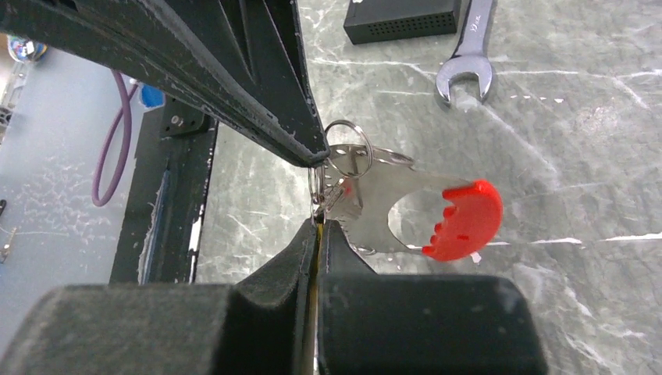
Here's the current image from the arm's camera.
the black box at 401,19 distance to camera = 29.3 cm
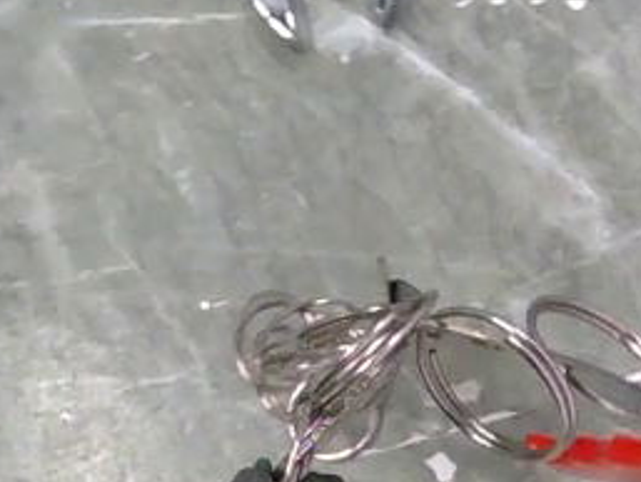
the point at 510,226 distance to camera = 28.3 cm
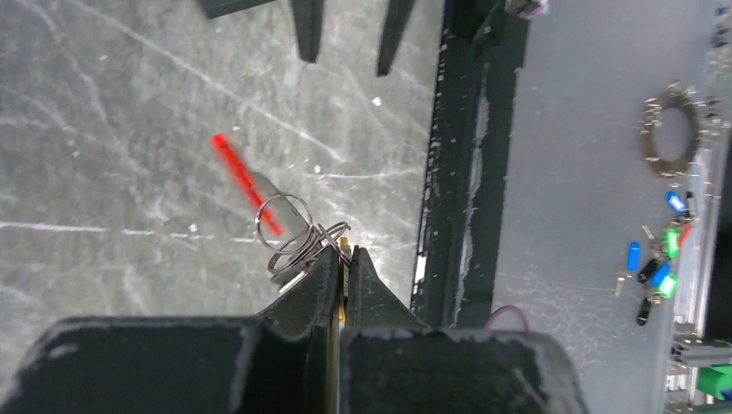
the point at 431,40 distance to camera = 45.4 cm
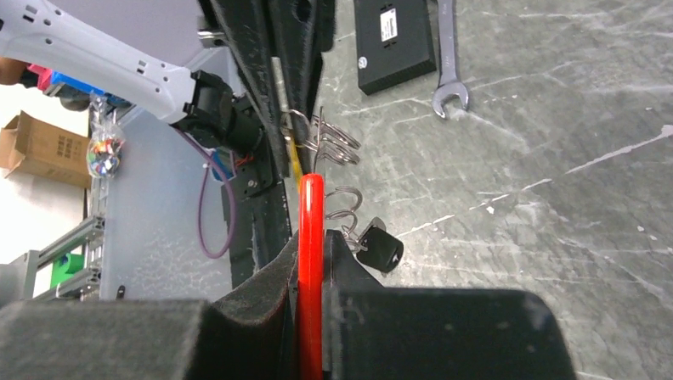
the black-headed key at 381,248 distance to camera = 43.0 cm
